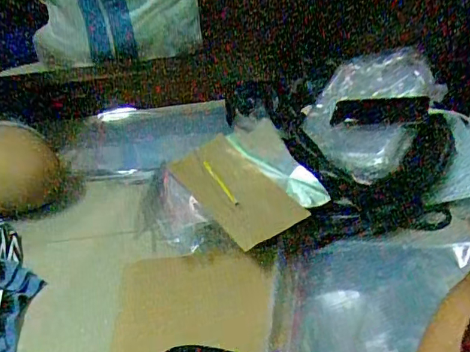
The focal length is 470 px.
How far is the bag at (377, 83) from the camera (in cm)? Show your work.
Edges: (416, 50), (334, 165)
True span ≈ 25.2 cm
Span in pixels = sqrt((416 - 334)^2 + (165 - 50)^2) = 141 px
Depth = focal length * true span / span in pixels = 470 * 25.2 / 141 = 84.0 cm
